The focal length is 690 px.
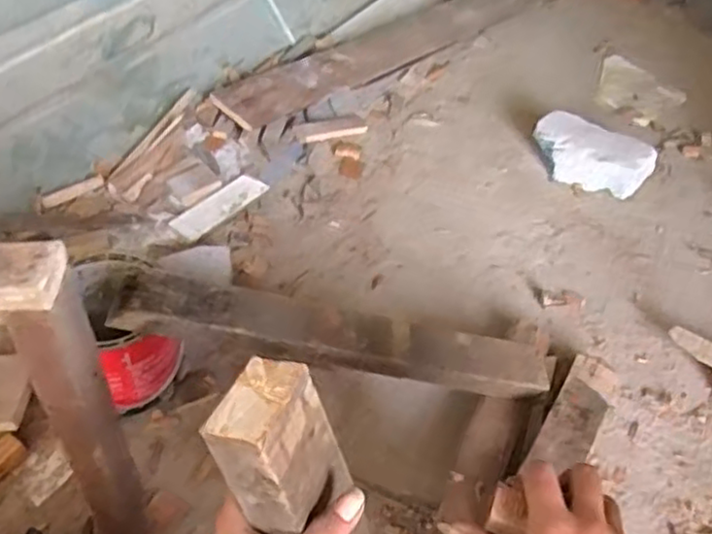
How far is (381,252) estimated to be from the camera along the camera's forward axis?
44.10 inches

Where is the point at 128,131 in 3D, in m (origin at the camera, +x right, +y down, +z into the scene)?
(-0.406, -0.242, 1.237)

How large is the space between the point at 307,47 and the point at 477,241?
62.8cm

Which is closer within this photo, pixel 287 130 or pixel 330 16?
pixel 287 130

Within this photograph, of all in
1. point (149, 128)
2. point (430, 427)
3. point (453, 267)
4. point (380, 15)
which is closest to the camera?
point (430, 427)

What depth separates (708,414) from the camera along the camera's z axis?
3.098 ft

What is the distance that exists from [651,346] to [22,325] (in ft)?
2.783

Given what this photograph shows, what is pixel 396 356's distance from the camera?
2.784 ft

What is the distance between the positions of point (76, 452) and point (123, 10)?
0.910m

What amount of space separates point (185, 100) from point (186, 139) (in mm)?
100

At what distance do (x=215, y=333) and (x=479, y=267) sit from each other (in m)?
0.486

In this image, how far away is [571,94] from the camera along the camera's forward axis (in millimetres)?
1460

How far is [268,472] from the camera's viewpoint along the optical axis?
382 millimetres

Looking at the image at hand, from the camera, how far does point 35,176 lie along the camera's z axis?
111.3 centimetres

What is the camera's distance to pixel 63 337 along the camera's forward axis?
1.875ft

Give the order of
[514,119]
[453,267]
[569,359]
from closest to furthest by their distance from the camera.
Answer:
[569,359]
[453,267]
[514,119]

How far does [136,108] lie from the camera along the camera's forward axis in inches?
49.40

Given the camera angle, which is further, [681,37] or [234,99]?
[681,37]

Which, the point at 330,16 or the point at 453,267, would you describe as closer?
the point at 453,267

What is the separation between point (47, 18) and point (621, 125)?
1.081 meters

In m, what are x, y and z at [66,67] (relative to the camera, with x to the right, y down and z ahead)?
(-0.492, -0.339, 1.178)

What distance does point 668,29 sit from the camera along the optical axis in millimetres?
1641

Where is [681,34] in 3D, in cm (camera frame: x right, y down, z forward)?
(76.2, -54.5, 163.2)
